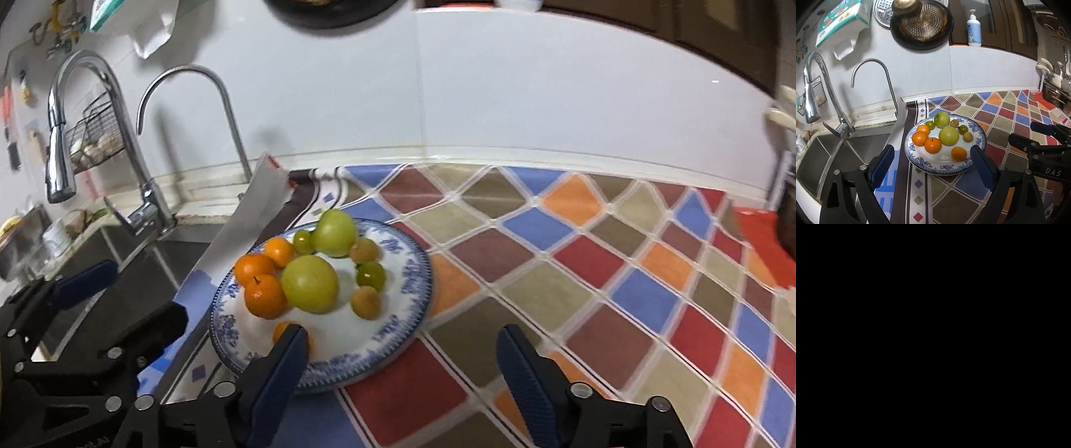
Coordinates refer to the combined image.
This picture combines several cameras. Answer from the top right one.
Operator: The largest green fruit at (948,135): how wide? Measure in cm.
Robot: 5
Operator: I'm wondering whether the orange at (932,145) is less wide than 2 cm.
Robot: No.
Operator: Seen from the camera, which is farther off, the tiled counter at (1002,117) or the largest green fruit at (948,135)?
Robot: tiled counter
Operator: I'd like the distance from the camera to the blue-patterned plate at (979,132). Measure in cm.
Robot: 27
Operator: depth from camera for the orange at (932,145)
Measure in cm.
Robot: 23
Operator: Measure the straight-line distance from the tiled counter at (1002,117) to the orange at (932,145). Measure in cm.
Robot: 29
